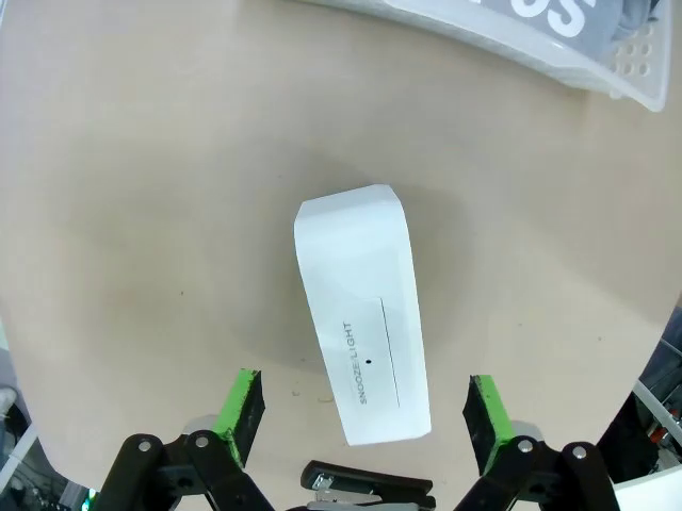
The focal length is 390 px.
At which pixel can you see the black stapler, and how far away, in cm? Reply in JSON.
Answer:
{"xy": [368, 488], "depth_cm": 29.0}

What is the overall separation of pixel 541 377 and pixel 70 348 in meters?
0.374

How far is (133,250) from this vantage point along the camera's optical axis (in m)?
0.231

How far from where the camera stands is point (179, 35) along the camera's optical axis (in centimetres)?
18.2

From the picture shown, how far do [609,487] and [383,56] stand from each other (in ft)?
0.678

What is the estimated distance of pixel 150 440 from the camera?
9.1cm

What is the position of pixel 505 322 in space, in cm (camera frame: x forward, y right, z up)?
(23.9, 11.3, -3.6)

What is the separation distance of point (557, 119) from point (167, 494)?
0.253 meters

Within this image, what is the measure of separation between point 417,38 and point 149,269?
0.214 meters

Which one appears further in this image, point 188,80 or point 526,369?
point 526,369

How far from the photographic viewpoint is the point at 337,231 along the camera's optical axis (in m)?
0.152

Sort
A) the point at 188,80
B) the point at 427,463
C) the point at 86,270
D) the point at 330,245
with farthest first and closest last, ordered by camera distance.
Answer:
the point at 427,463 → the point at 86,270 → the point at 188,80 → the point at 330,245

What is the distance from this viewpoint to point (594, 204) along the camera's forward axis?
208mm

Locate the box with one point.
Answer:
(362,331)

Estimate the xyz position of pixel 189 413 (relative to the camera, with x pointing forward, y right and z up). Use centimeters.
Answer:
(28.2, -11.7, -11.7)

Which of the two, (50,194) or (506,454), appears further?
(50,194)

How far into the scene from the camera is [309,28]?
18.0cm

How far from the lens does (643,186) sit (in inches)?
7.89

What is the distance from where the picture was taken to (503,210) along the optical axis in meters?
0.212
